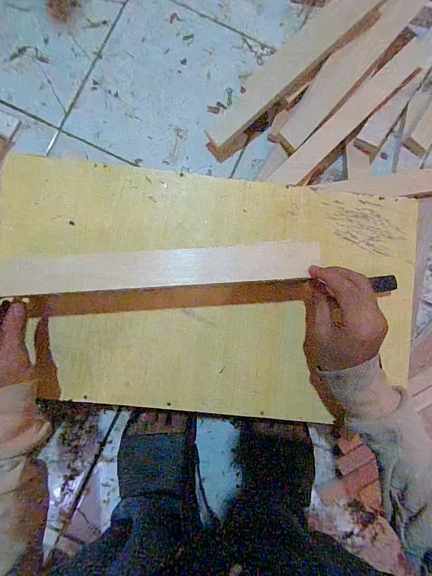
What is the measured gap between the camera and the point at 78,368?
374 mm

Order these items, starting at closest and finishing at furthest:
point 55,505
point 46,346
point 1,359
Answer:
point 1,359
point 46,346
point 55,505

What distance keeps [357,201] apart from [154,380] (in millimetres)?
349

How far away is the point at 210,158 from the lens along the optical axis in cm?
53.2

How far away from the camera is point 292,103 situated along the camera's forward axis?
0.51 m

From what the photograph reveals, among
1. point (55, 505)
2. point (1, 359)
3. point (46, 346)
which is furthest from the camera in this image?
point (55, 505)

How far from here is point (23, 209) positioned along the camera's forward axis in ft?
1.27

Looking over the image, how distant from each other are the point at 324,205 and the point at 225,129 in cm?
25.5

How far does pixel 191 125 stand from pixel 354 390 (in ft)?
1.61

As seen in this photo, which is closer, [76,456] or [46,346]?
[46,346]

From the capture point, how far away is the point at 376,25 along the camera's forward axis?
0.47 m

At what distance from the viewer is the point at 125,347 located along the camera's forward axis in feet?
1.24

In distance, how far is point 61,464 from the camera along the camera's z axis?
0.50 meters

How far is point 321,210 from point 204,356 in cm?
24.0

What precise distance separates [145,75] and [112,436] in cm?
62.5

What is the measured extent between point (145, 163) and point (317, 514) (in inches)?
26.11

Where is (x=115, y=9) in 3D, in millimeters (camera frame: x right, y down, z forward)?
(-177, -495, 543)

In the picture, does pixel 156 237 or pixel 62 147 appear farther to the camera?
pixel 62 147

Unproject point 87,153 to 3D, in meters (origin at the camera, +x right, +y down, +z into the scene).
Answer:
(-0.222, -0.232, 0.528)

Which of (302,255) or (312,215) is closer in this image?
(302,255)

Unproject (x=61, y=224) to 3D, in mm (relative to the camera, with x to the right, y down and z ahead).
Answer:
(-192, -79, 381)

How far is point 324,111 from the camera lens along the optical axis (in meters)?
0.49

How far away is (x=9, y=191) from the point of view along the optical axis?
388 mm
